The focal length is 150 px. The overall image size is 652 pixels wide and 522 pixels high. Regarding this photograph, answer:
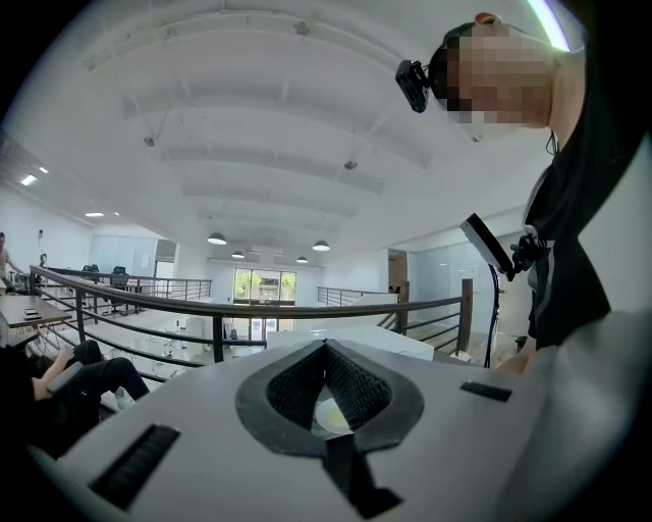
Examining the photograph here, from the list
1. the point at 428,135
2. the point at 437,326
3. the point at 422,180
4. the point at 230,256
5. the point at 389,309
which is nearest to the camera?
the point at 389,309

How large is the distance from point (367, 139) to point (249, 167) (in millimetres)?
2704

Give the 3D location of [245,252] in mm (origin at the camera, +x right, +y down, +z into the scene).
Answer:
(-3635, -454, 6419)

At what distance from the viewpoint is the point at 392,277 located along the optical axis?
17.499 ft

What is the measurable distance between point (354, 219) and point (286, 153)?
118.45 inches

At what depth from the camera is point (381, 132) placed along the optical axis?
2087mm

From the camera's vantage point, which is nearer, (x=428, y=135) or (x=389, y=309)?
(x=389, y=309)

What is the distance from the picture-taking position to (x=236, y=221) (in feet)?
16.262

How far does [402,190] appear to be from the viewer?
322.5 centimetres

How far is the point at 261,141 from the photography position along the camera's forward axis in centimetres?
246.3

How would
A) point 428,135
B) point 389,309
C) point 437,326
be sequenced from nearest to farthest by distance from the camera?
1. point 389,309
2. point 428,135
3. point 437,326

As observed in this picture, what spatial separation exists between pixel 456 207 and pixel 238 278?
298.68 inches

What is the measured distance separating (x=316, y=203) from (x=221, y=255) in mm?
4752

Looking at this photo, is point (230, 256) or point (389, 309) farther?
point (230, 256)

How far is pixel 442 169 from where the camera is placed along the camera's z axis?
2.283 metres

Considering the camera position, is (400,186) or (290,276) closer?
(400,186)

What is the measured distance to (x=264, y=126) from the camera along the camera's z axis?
7.014 feet

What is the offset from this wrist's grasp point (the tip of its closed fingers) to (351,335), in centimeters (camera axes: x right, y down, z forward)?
(8.7, 21.9, 42.6)

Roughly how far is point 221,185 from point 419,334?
6831mm

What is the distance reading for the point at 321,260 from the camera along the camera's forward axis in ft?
24.874

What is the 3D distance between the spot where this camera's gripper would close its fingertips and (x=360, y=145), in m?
3.435

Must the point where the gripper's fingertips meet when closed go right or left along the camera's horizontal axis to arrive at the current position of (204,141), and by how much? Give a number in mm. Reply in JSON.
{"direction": "left", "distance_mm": 2478}

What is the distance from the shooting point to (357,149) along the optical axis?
2655 millimetres

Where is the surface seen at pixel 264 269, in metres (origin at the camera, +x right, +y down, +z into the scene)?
(-2.807, 0.327, 6.695)

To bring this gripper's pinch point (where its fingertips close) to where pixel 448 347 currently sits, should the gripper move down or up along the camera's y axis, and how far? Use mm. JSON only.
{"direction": "down", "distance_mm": 1643}

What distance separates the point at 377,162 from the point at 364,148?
1.713ft

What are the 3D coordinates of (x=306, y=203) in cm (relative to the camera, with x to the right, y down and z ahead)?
(-62.5, -182.7, 456.2)
